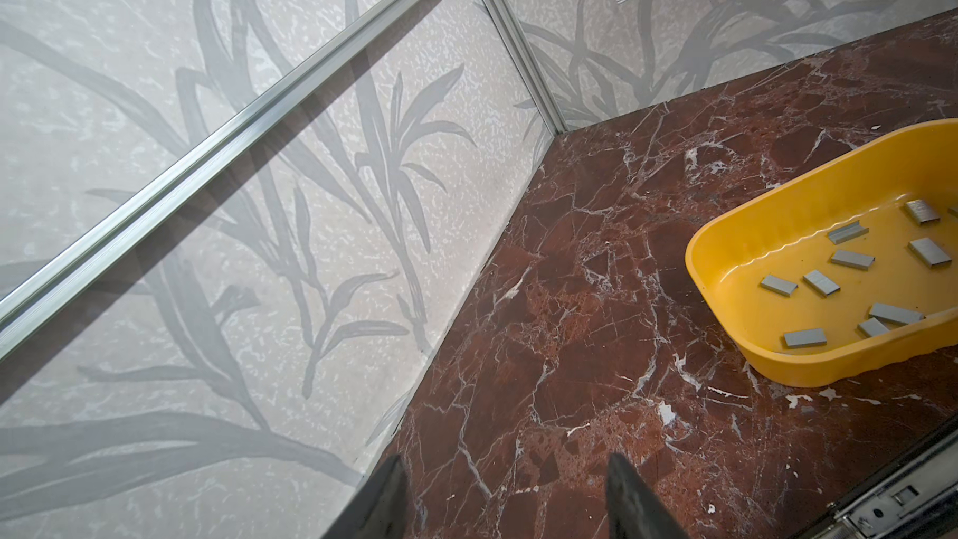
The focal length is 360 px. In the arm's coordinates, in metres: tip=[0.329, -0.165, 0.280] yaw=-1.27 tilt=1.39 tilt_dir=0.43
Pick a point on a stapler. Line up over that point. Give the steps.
Stapler: at (899, 503)
Spot straight below the gripper: below the picture
Error right in the picture: about 0.111 m
Error up in the picture: about 0.028 m
Picture right, in the arm's axes = (cos(yaw), sin(yaw)) = (cos(-1.27), sin(-1.27)) = (0.296, -0.955)
Picture up, in the arm's axes = (-sin(yaw), cos(yaw)) = (0.955, 0.296)
Move = error right * picture right + error up * picture up = 0.111 * (0.296, -0.955) + 0.028 * (0.955, 0.296) = (0.060, -0.098) m
Target = tip + move = (0.329, -0.165) + (0.060, -0.098) = (0.389, -0.263) m
Length of the move = sqrt(0.060^2 + (-0.098)^2) = 0.115 m
Lined up before the move (within 0.02 m)? 0.115 >= 0.02, so no
